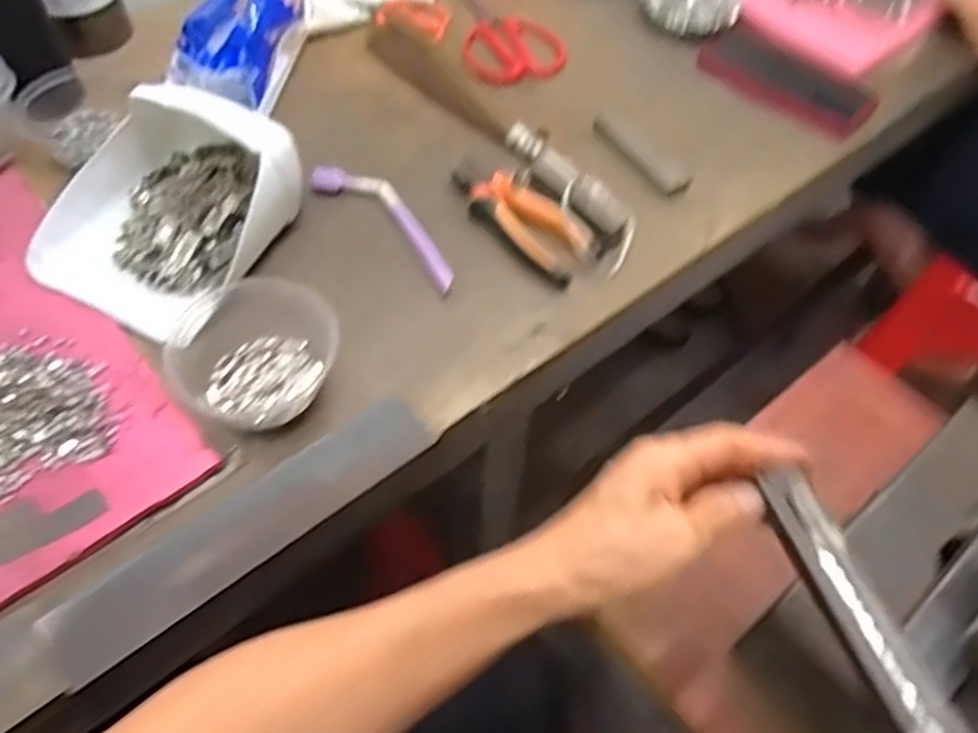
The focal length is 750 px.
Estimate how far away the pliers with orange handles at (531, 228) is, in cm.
60.9
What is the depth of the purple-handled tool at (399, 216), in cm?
60.4
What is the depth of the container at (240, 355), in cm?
51.3
